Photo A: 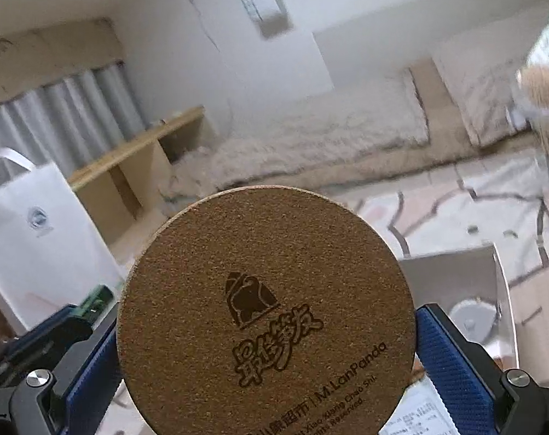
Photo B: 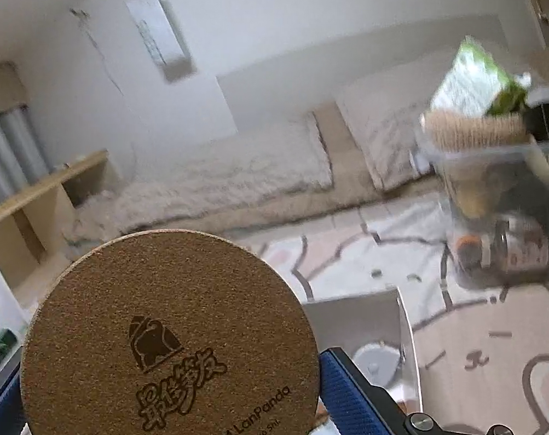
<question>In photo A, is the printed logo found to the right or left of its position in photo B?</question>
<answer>right</answer>
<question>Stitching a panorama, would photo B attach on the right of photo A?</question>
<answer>yes</answer>
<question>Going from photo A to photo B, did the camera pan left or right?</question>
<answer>right</answer>
